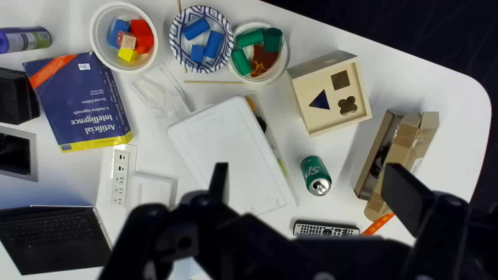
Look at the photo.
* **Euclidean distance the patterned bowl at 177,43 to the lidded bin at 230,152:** 29.2 centimeters
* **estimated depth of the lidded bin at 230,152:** 68.4 centimeters
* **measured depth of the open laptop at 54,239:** 92.4 centimeters
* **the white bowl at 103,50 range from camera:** 67.6 centimeters
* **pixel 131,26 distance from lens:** 67.5 centimeters
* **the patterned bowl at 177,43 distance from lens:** 69.1 centimeters
